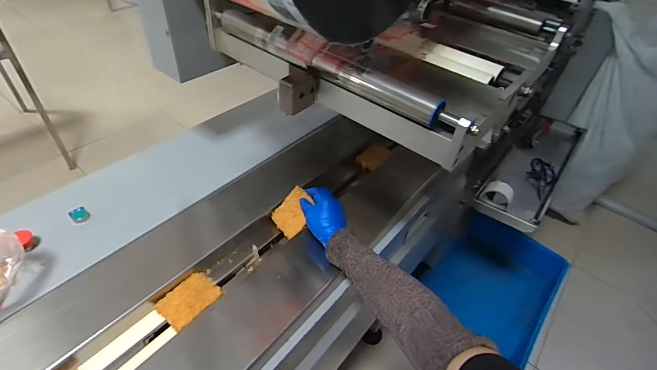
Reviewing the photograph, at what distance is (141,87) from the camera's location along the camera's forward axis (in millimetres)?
2562

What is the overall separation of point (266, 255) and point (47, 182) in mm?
1543

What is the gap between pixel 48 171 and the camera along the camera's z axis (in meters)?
1.916

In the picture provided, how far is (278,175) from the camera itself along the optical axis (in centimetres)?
106.6

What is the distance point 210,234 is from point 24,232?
390mm

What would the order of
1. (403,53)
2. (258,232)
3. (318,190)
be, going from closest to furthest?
(403,53) → (318,190) → (258,232)

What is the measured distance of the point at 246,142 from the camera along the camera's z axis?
3.285 feet

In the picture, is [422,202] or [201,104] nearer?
[422,202]

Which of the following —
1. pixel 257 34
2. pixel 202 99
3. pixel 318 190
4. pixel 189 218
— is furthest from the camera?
pixel 202 99

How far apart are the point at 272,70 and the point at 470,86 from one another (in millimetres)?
374

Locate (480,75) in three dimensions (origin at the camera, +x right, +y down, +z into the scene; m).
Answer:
(0.250, -0.180, 0.589)

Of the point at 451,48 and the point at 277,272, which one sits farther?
the point at 277,272

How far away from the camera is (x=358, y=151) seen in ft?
3.168

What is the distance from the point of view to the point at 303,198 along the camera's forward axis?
0.721 m

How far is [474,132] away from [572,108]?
5.780ft

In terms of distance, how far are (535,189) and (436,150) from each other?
1.035 m

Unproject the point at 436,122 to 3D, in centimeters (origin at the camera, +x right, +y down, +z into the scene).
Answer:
(13.9, -8.0, 45.8)

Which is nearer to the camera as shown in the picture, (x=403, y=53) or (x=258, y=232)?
(x=403, y=53)

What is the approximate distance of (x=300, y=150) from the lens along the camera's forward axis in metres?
1.089

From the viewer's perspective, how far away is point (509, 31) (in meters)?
0.781

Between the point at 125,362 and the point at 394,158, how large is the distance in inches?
26.76

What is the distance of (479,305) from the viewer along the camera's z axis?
181.4cm

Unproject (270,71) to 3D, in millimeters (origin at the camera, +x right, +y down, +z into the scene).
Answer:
(-116, -228, 716)
